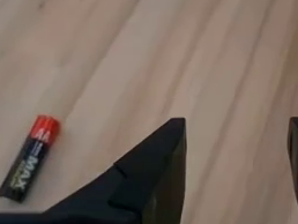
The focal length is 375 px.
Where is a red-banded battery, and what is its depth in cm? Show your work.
Location: (31, 159)
Opposite edges: (9, 198), (50, 117)
Size in the image = √((50 − 9)² + (198 − 117)²) = 91 px
Physical size ≈ 4.7 cm
Depth = focal length × physical size ÷ size in the image = 375 × 4.7 ÷ 91 = 19.4 cm
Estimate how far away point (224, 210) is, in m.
0.201
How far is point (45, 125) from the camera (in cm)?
21.4
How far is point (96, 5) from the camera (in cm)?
27.9
